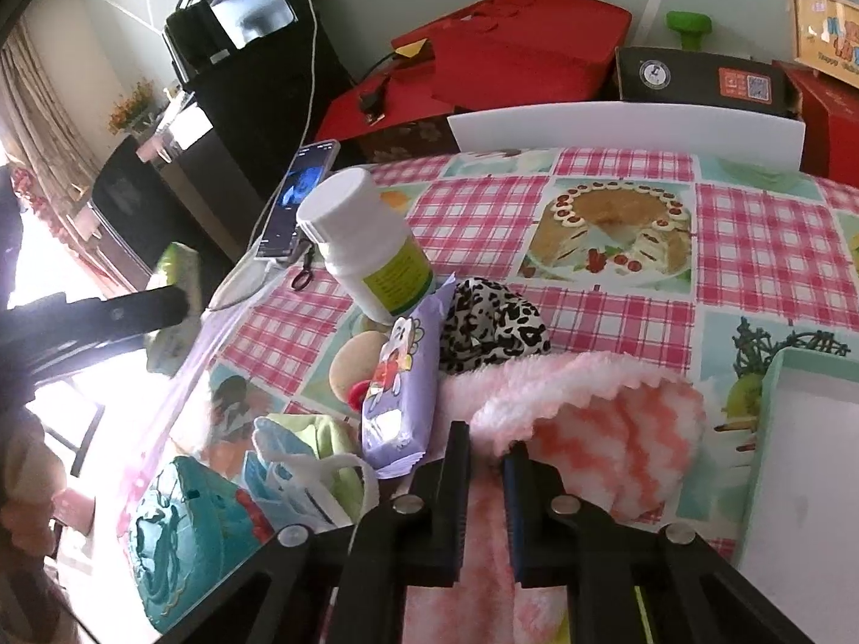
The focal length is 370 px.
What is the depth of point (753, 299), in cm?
17.6
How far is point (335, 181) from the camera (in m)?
0.198
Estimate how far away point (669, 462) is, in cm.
11.9
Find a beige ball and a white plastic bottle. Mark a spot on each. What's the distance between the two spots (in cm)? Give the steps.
Beige ball: at (354, 364), depth ≈ 22.6 cm
White plastic bottle: at (371, 252), depth ≈ 20.4 cm
Offset across the image ≈ 6.8 cm
Depth offset = 22.6 - 20.4 = 2.2 cm
Distance = √(offset across the image² + depth offset²) = √(6.8² + 2.2²) = 7.1 cm
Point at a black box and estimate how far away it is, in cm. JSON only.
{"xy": [648, 73], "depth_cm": 26.7}
